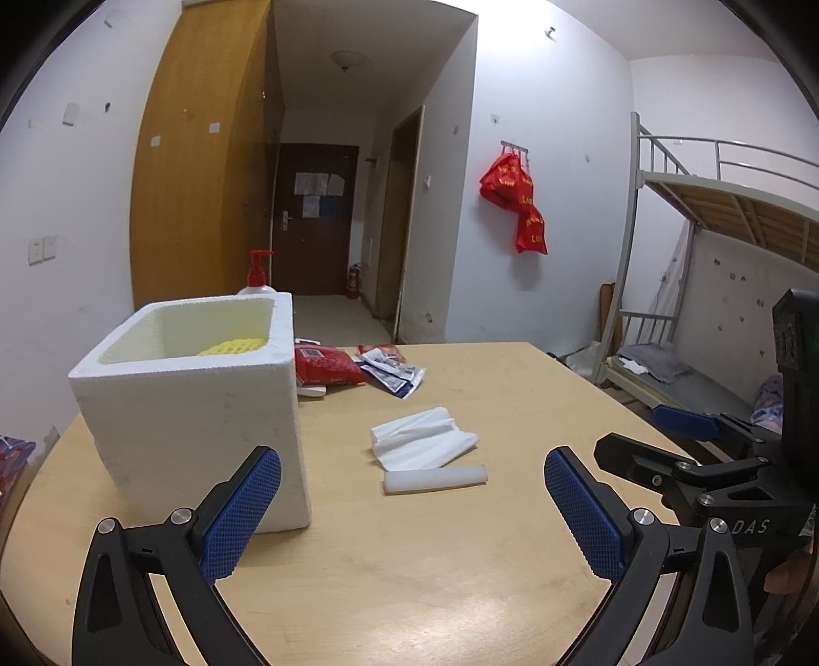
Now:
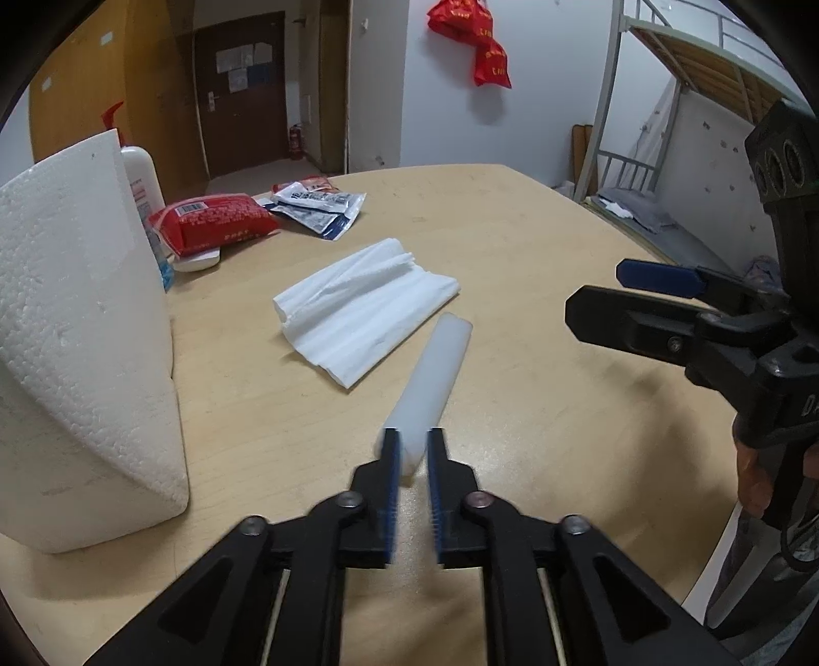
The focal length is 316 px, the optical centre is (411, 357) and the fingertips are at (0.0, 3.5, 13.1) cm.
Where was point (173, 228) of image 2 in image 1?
[301, 364]
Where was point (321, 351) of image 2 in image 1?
[392, 464]
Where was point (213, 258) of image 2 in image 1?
[321, 391]
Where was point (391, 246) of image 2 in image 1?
[442, 412]
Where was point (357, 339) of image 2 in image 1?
[413, 462]
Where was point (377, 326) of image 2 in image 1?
[425, 457]
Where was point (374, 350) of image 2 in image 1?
[422, 470]
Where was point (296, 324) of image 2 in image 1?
[381, 445]
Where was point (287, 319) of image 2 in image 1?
[377, 442]
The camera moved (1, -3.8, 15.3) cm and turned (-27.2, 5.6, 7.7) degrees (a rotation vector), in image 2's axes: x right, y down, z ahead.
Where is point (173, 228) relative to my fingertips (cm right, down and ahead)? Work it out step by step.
Same point in image 1: (301, 364)
Lens distortion: too large to triangulate
Estimated depth ≈ 19.8 cm
Right of the camera ≈ -20.6 cm
Down from the camera ≈ -11.1 cm
From the fingertips = (right, down, depth) − fingertips = (-20.6, -11.1, 19.8) − (0.0, 3.5, 13.1) = (-20.6, -14.6, 6.7) cm
If I closed now, would that point be between the fingertips? no
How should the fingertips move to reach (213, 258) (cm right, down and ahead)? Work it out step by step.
Same point in image 1: (321, 391)
Lens distortion: too large to triangulate
Estimated depth ≈ 23.6 cm
Right of the camera ≈ -18.0 cm
Down from the camera ≈ -9.0 cm
From the fingertips = (right, down, depth) − fingertips = (-18.0, -9.0, 23.6) − (0.0, 3.5, 13.1) = (-18.0, -12.5, 10.5) cm
If I closed now, would that point be between the fingertips? no
